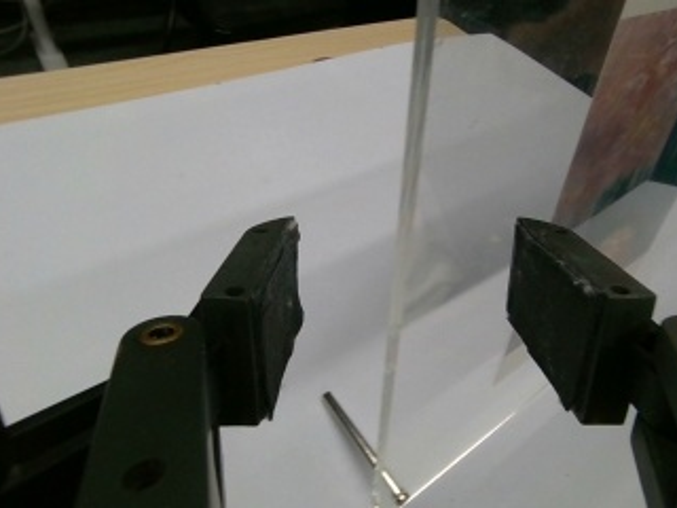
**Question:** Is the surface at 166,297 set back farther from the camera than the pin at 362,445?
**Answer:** Yep.

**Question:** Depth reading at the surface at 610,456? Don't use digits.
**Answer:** Twenty-six centimetres.

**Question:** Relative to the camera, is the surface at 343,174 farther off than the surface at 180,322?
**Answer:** Yep.

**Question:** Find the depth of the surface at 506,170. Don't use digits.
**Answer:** Twelve centimetres.

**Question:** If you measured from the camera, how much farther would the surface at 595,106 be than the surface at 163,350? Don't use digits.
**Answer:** Six centimetres.

